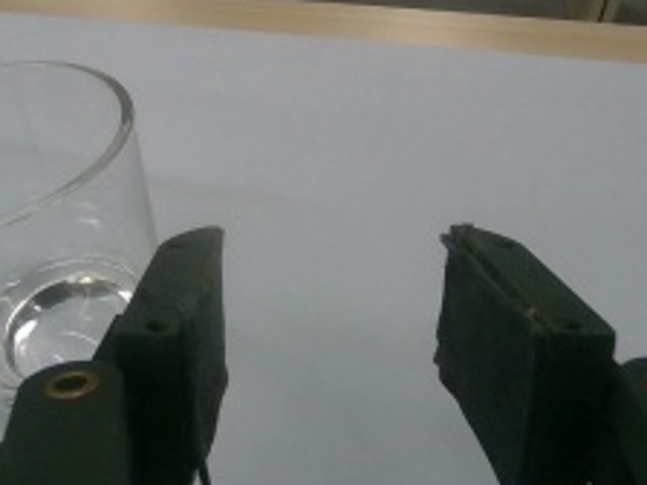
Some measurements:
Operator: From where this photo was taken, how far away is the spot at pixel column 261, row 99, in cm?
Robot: 31.6 cm
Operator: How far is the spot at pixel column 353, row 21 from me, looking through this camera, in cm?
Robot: 42.2 cm
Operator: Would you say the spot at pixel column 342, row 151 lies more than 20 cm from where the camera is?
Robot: yep
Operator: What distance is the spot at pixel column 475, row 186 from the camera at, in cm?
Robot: 26.6 cm
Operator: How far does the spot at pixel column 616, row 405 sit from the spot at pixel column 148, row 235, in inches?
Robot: 5.1 in
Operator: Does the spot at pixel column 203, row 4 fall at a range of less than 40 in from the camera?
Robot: yep
